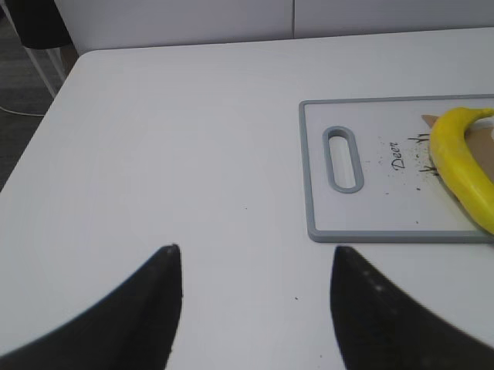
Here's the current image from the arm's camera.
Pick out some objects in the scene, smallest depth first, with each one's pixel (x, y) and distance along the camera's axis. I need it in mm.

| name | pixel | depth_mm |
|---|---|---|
| yellow banana | [451, 155] | 410 |
| white cutting board | [399, 200] | 415 |

